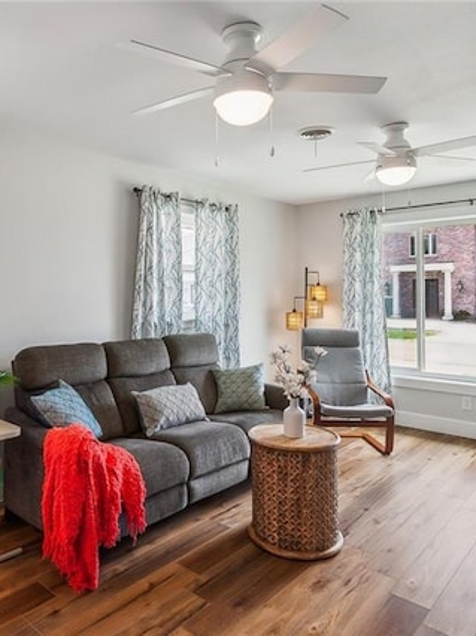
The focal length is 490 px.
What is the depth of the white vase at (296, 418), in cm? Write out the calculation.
Endpoints: (294, 397), (294, 438)
Physical size ≈ 23.2 cm
Size in the image = 438 − 397 = 41 px
Depth = focal length × physical size ÷ size in the image = 490 × 23.2 ÷ 41 = 277.3 cm
